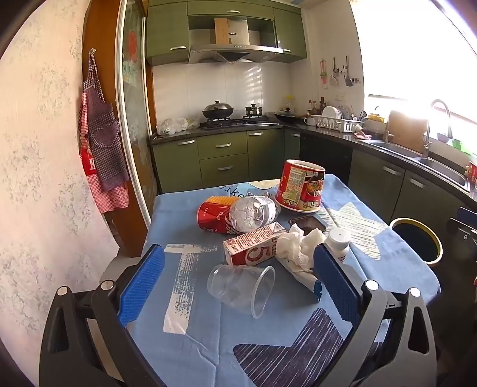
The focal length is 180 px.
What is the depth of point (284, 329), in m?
0.201
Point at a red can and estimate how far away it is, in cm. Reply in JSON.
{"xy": [213, 218], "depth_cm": 38.3}
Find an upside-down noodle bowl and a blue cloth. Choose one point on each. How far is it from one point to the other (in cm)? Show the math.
Upside-down noodle bowl: at (300, 186), depth ≈ 41.3 cm
Blue cloth: at (208, 343), depth ≈ 18.9 cm
Offset in the image plane ≈ 29.1 cm
Depth offset = 41.3 - 18.9 = 22.4 cm
Straight-line distance = sqrt(offset in the image plane^2 + depth offset^2) = sqrt(29.1^2 + 22.4^2) = 36.7 cm
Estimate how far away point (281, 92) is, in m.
2.020
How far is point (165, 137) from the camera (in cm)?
146.0
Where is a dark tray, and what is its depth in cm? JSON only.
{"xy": [307, 224], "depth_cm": 39.1}
